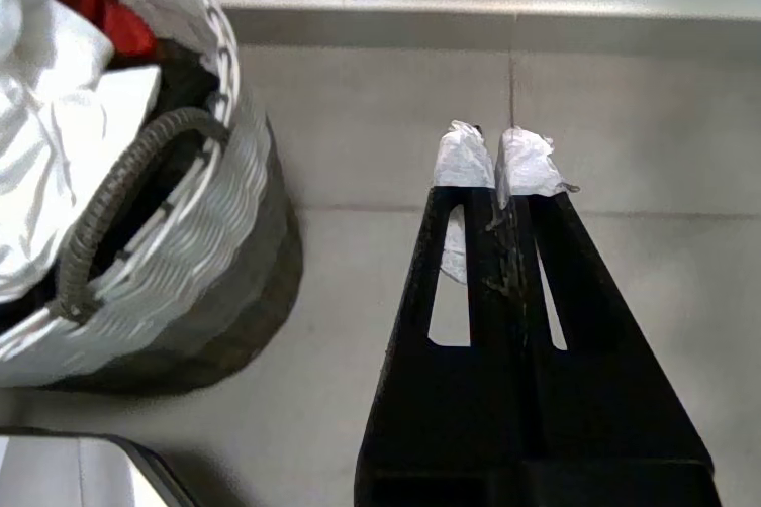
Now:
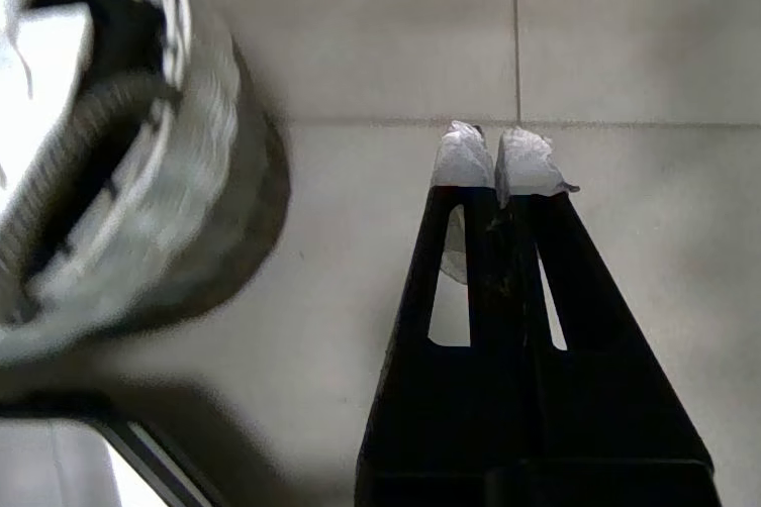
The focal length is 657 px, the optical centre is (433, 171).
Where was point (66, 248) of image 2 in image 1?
[124, 255]
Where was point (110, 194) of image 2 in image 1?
[165, 212]
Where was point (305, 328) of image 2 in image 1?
[311, 400]
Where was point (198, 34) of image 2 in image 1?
[242, 97]
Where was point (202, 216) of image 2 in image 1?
[231, 259]
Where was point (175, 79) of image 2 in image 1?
[224, 120]
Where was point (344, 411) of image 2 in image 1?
[345, 483]
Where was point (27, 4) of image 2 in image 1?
[107, 66]
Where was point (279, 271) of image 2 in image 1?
[288, 343]
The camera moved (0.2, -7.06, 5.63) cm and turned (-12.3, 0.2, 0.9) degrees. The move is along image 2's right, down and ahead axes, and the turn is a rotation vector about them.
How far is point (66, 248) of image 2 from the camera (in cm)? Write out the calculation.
Same point in image 1: (124, 255)
Lens distortion: small
Corrected for the turn = (124, 255) rotated by (12.3, -0.2, -0.9) degrees = (123, 118)
Parallax in y = 118 - 248 = -130 px
Pixels from centre = 118 - 171 = -53 px
Depth = (focal length * move down - pixels from centre * move ahead) / parallax = (657 * (-7.06) - (-53) * 5.63) / (-130) = (-4638.42 - (-298.39)) / (-130) = -4340.03 / (-130) = 33.4 cm
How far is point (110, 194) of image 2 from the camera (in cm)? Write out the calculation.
Same point in image 1: (165, 212)
Lens distortion: small
Corrected for the turn = (165, 212) rotated by (12.3, -0.2, -0.9) degrees = (159, 74)
Parallax in y = 74 - 194 = -120 px
Pixels from centre = 74 - 171 = -97 px
Depth = (focal length * move down - pixels from centre * move ahead) / parallax = (657 * (-7.06) - (-97) * 5.63) / (-120) = (-4638.42 - (-546.11)) / (-120) = -4092.31 / (-120) = 34.1 cm
